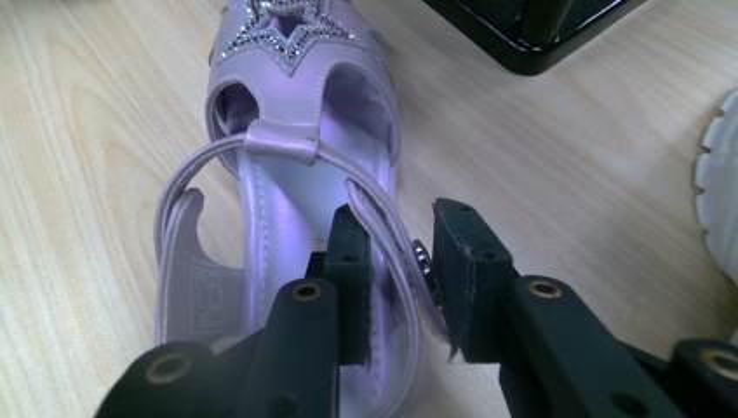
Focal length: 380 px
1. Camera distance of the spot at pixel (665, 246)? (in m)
0.135
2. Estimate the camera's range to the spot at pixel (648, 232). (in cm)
13.7
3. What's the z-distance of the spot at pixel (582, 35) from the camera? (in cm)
16.6
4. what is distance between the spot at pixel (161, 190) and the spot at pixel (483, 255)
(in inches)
5.4
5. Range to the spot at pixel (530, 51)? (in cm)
16.0
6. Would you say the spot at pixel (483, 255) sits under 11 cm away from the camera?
Yes.
